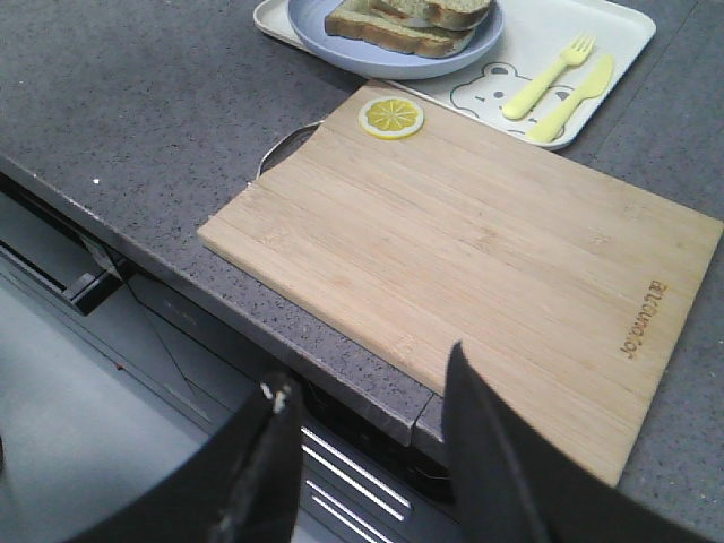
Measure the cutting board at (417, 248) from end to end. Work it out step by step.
True span ≈ 32.6 cm
Endpoints: (257, 181), (670, 355)
Span in the image = √((670 - 257)² + (355 - 181)²) = 448 px
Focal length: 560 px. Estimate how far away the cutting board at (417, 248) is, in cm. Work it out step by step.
Depth = focal length × true span / span in the image = 560 × 32.6 / 448 = 40.8 cm
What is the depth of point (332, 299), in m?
0.39
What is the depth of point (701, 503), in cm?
32.3
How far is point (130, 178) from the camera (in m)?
0.49
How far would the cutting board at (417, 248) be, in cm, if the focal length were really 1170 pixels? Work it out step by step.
Depth = focal length × true span / span in the image = 1170 × 32.6 / 448 = 85.1 cm
